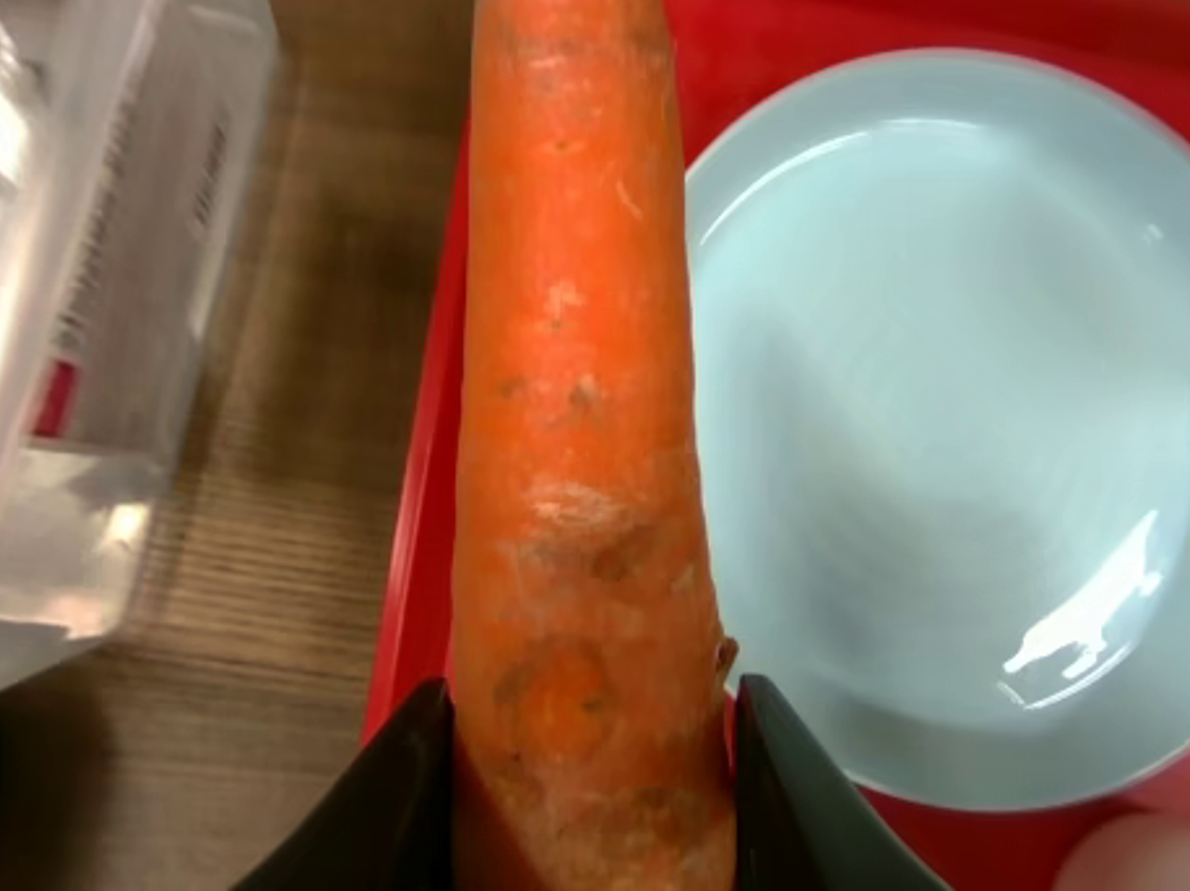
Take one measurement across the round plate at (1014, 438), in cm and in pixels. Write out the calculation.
Real size ≈ 18.6 cm
Opposite edges: (983, 54), (1041, 802)
Apparent size = √((1041 − 983)² + (802 − 54)²) = 750 px
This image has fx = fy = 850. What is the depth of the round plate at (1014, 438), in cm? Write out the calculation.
Depth = focal length × real size ÷ apparent size = 850 × 18.6 ÷ 750 = 21.1 cm
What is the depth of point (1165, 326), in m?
0.226
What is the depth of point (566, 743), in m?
0.077
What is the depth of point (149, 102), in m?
0.141
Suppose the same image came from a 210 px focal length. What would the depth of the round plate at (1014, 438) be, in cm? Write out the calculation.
Depth = focal length × real size ÷ apparent size = 210 × 18.6 ÷ 750 = 5.2 cm
